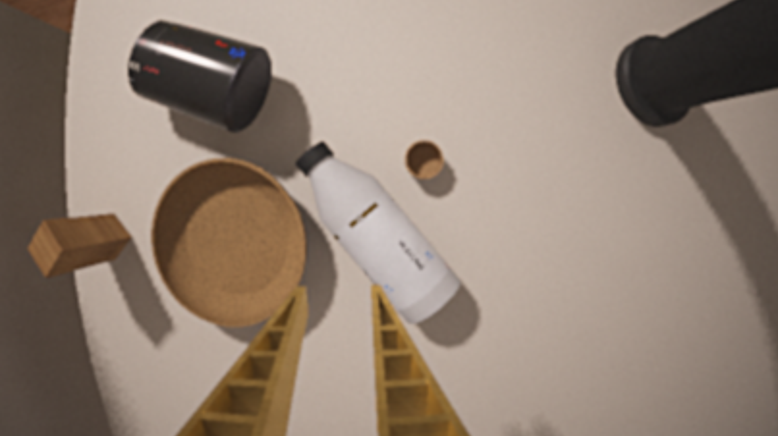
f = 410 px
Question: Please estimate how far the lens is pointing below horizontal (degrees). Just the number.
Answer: 85

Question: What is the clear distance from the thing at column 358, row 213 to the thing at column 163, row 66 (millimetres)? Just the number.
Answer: 54

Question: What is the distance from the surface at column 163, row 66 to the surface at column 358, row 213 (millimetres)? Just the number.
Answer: 191

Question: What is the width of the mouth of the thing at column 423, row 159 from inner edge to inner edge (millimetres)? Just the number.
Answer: 29

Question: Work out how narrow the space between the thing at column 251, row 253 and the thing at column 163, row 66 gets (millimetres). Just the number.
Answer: 21

